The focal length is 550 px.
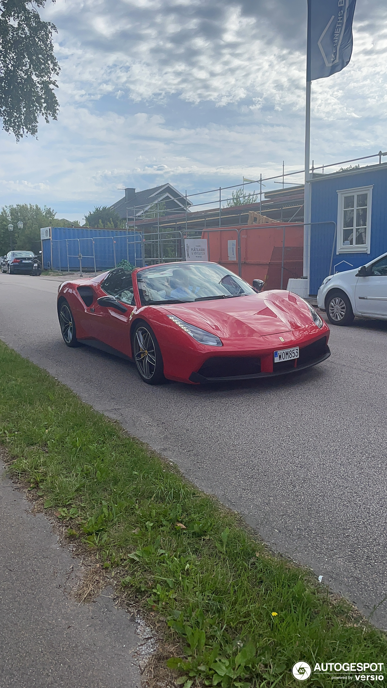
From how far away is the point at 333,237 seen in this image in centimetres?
1512

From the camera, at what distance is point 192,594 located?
83.1 inches

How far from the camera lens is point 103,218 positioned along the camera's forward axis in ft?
211

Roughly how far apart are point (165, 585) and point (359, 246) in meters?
13.7

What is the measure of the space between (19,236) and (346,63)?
48.1m

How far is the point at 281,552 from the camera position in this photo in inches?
99.0

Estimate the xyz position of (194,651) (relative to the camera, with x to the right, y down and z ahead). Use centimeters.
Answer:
(0, 104, 183)

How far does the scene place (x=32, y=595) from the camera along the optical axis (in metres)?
2.24

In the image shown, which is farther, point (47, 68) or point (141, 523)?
point (47, 68)

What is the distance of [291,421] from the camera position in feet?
14.6

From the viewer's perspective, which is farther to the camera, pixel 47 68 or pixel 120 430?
pixel 47 68

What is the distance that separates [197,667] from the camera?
1.78 m

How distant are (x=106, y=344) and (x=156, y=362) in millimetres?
1520

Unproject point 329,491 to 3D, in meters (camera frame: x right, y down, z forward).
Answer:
(0.79, 0.86, 3.17)

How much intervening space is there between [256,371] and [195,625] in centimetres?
341

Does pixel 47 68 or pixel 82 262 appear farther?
pixel 82 262

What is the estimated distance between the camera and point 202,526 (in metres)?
2.64

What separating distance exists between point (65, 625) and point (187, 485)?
49.6 inches

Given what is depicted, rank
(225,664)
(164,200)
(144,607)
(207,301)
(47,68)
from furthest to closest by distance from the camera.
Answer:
(164,200), (47,68), (207,301), (144,607), (225,664)

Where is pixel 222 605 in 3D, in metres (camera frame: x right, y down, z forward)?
(0.11, 0.98, 2.04)

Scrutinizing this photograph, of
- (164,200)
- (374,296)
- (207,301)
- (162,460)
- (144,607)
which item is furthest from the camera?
(164,200)

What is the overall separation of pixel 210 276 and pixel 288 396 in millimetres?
2190

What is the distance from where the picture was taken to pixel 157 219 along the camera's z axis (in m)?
34.8
